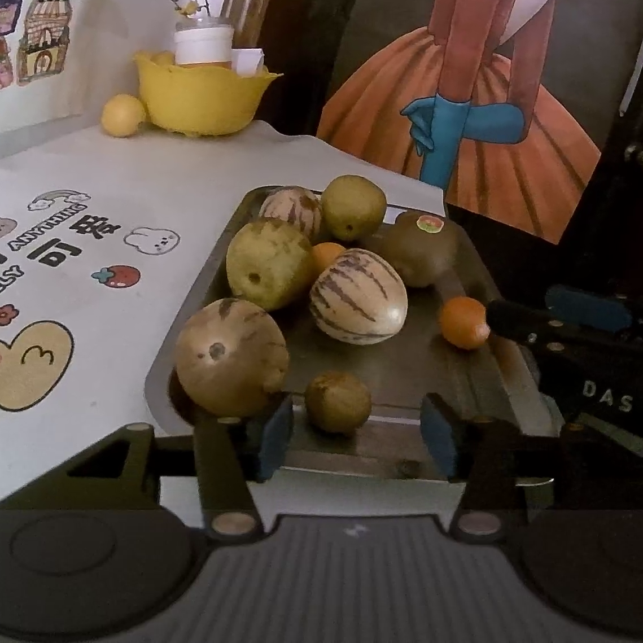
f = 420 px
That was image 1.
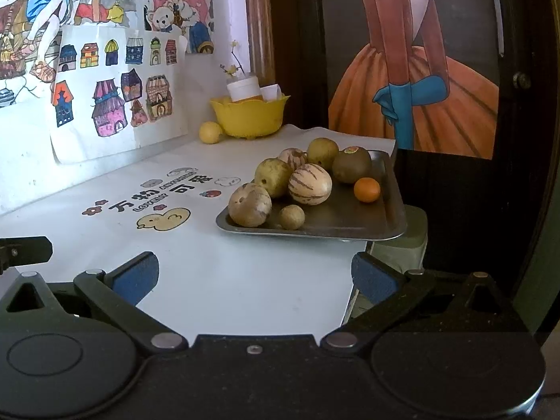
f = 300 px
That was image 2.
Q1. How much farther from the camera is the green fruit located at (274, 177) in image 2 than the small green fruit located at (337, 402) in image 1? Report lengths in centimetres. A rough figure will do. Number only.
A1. 21

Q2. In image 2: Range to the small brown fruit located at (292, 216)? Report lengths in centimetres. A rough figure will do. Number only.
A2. 30

